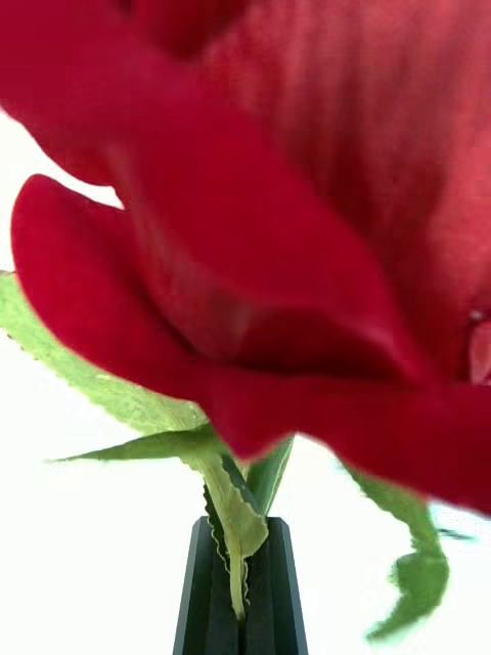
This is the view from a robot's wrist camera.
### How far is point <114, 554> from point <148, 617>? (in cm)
5.4 cm

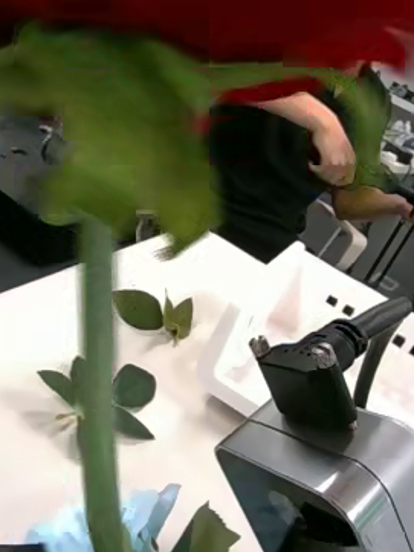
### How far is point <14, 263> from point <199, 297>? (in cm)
154.0 cm

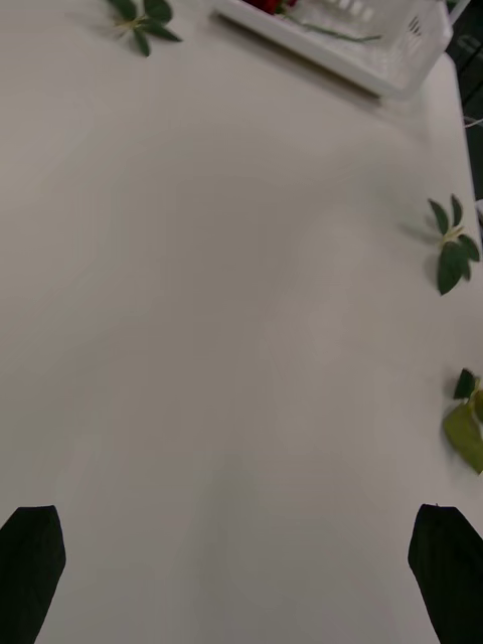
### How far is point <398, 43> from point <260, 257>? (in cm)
62.1 cm

